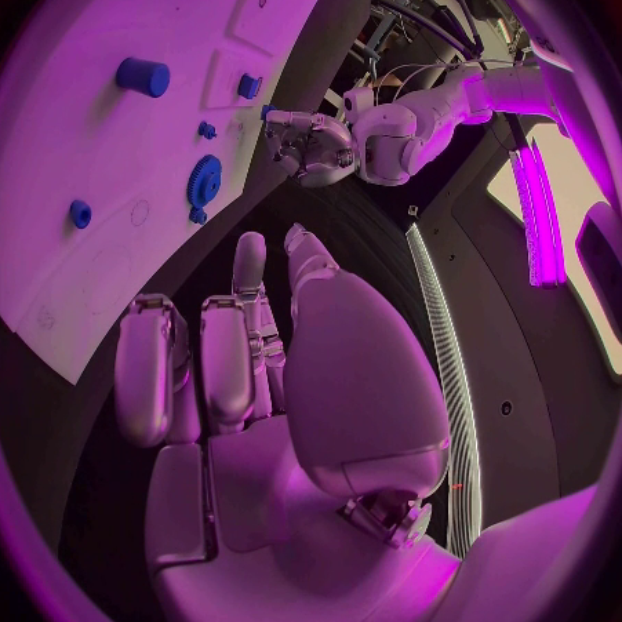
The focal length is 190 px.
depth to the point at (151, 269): 6.9 inches.
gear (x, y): (206, 177)
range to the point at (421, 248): 85.9 inches.
